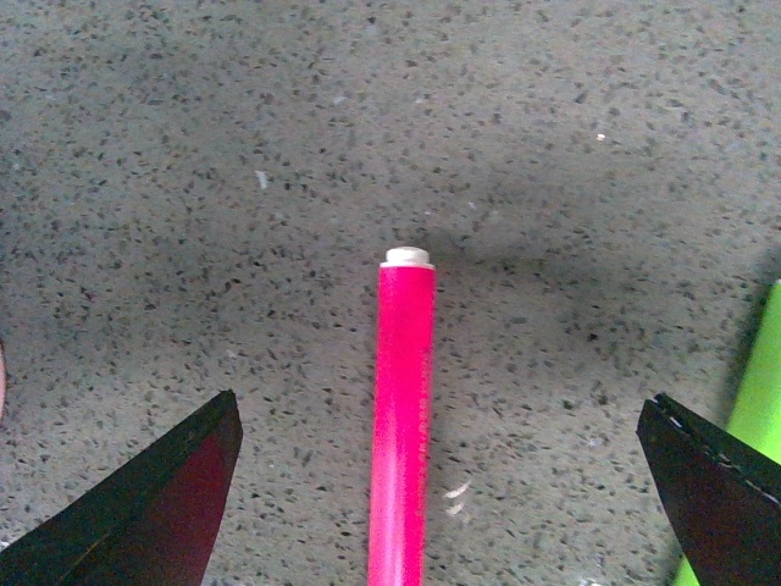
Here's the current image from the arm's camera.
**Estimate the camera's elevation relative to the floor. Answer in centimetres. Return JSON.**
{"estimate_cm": 14.4}

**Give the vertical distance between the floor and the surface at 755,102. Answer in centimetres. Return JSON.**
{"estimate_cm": 0.0}

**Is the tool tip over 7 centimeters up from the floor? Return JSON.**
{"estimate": false}

